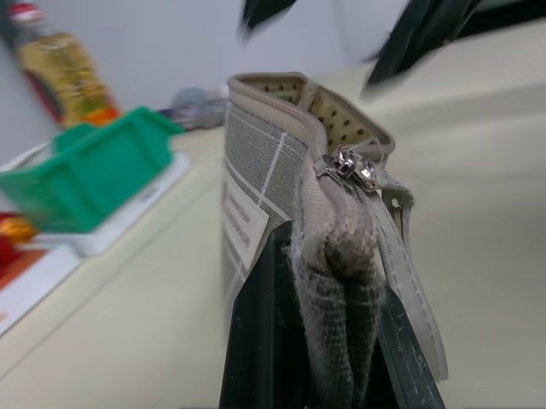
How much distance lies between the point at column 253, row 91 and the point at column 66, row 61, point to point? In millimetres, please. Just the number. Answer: 510
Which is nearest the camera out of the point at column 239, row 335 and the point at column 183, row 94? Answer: point at column 239, row 335
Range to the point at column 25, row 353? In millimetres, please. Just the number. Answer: 241
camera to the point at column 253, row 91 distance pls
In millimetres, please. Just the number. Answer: 138
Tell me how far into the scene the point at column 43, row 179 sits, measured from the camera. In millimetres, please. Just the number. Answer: 290
